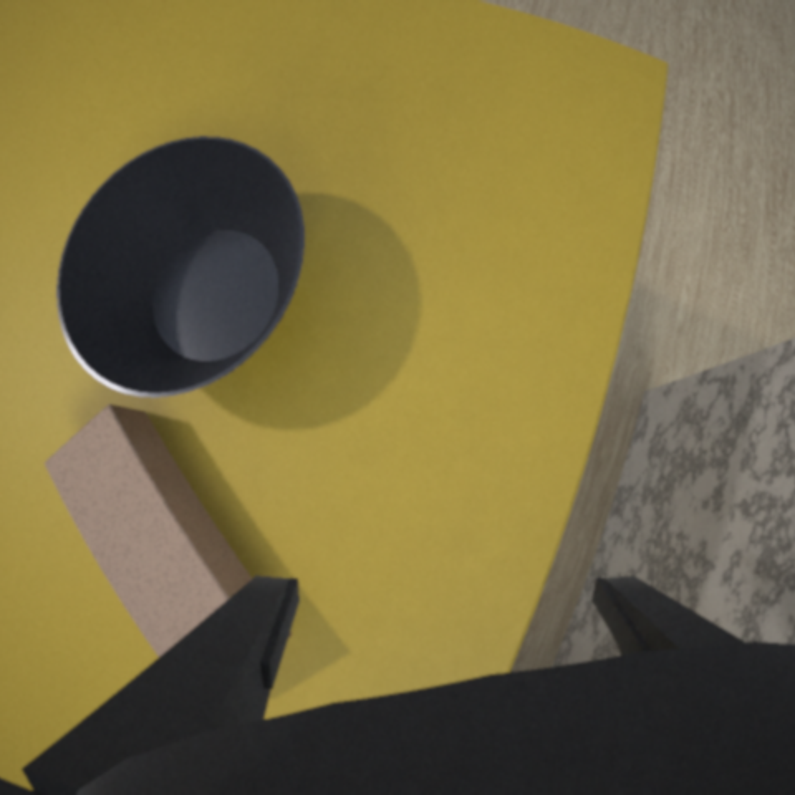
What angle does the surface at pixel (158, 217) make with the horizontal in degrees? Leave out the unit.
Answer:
65
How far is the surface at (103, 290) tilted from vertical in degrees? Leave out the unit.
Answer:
24
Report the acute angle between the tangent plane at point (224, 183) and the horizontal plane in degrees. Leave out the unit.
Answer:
66
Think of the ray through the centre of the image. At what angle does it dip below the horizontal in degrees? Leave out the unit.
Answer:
83
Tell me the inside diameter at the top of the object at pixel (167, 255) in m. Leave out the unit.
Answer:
0.109
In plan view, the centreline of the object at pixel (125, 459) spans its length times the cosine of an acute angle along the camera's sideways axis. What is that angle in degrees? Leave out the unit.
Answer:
54
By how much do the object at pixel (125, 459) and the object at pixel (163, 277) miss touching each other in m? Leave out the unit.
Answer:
0.015
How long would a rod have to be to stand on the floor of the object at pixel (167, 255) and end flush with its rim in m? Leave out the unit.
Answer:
0.050
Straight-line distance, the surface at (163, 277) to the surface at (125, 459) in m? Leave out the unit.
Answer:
0.095
